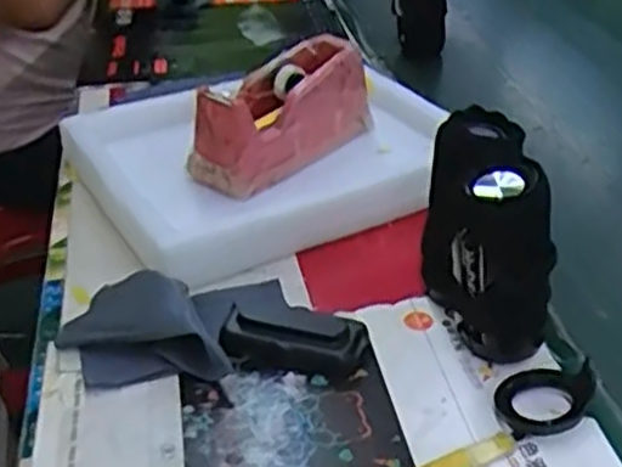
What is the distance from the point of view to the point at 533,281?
1.920 ft

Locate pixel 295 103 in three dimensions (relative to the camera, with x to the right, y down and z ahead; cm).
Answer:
(-1.4, -12.4, 81.0)

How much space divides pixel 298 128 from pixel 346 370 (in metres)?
0.290

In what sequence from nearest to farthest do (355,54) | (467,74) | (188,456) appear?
1. (188,456)
2. (355,54)
3. (467,74)

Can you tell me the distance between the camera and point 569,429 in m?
0.554

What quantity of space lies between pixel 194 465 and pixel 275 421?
0.062 meters

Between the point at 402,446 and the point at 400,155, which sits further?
the point at 400,155

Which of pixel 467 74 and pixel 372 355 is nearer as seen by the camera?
pixel 372 355

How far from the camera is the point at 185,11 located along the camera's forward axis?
134.5 cm

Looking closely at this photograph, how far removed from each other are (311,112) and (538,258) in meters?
0.325

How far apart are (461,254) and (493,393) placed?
0.337ft

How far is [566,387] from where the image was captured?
58.4cm

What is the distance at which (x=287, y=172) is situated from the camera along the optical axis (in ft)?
2.719

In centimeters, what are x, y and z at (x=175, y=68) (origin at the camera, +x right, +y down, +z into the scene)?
(-18.4, -22.4, 115.5)

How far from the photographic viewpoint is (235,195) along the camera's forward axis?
2.612 feet

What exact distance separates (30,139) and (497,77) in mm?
772

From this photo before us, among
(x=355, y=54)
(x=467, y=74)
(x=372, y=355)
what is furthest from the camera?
(x=467, y=74)

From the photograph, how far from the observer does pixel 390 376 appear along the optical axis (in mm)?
614

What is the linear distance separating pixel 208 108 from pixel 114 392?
0.280m

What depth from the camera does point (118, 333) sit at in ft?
2.085

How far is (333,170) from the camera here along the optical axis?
866 millimetres

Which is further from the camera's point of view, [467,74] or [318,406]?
[467,74]

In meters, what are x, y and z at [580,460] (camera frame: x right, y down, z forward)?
(0.171, 0.144, 0.536)
